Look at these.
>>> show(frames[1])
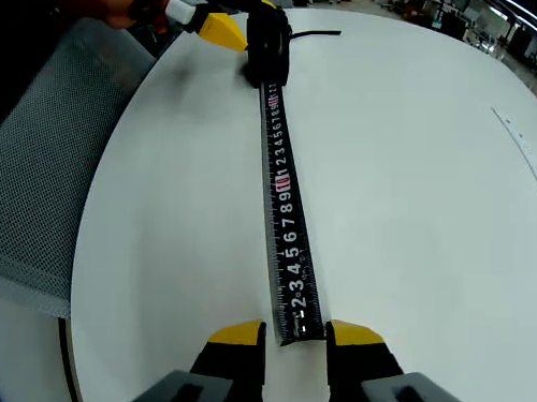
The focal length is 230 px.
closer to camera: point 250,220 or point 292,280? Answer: Point 292,280.
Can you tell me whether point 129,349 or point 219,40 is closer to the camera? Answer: Point 129,349.
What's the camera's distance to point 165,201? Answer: 17.2 cm.
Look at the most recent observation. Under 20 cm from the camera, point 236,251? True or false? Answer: True.
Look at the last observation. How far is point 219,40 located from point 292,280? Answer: 19.4 cm.
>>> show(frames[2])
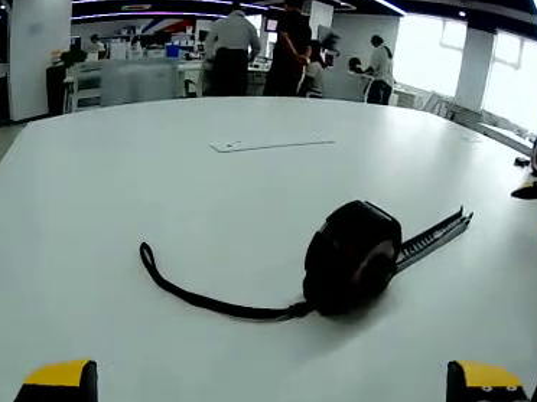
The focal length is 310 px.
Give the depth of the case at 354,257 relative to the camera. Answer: 20.9 cm.
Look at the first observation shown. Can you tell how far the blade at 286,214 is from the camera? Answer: 14.1 cm.
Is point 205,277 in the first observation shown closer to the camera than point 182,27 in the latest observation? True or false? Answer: True.
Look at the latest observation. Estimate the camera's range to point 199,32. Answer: 574.8 cm.
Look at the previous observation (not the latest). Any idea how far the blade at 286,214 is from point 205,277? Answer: 6.7 cm.
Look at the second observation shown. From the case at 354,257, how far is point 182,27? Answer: 726.2 cm.
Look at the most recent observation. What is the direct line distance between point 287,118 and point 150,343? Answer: 79.2 cm.
